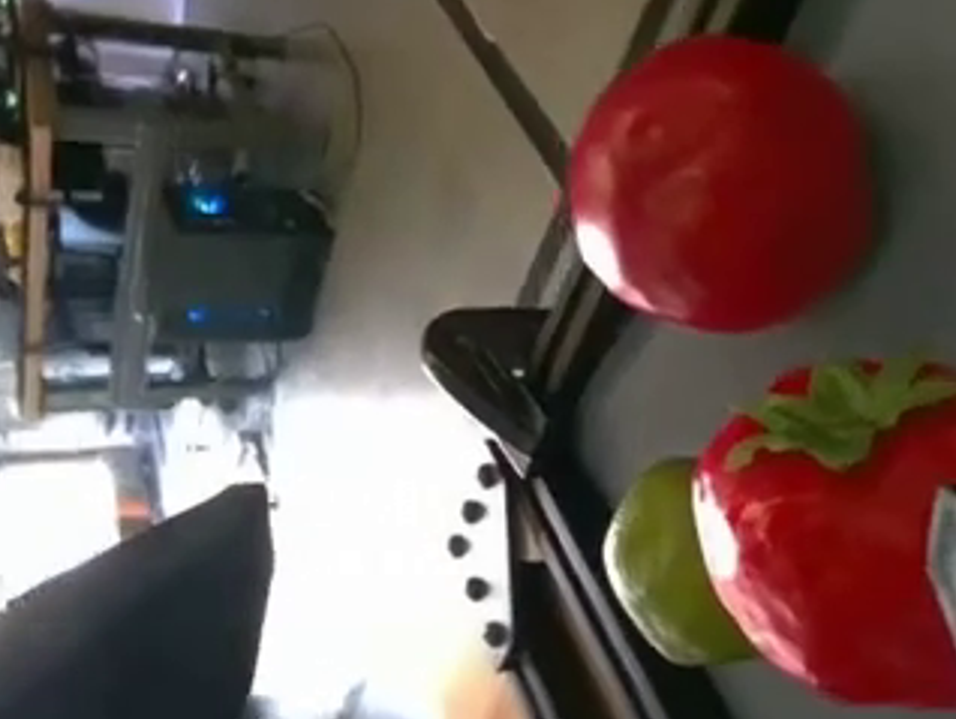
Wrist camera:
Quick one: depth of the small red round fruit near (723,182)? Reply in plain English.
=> Looks like 8.1 inches.
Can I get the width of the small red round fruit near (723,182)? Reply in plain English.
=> My estimate is 2.6 inches.
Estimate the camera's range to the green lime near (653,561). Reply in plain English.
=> About 9.4 inches.
